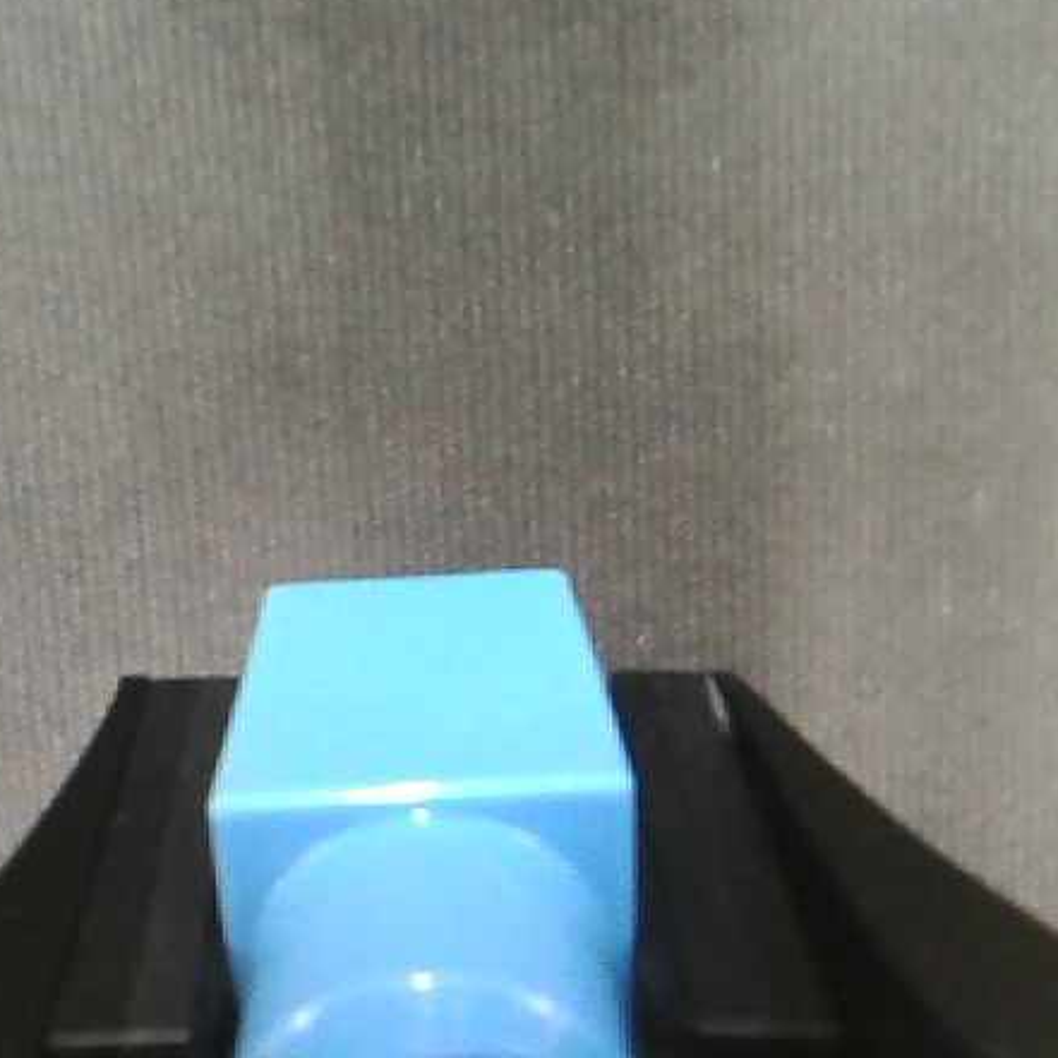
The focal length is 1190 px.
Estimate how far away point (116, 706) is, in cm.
10.4
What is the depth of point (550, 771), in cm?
8.3
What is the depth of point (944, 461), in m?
0.181
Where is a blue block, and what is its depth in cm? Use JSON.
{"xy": [421, 804], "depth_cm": 8.2}
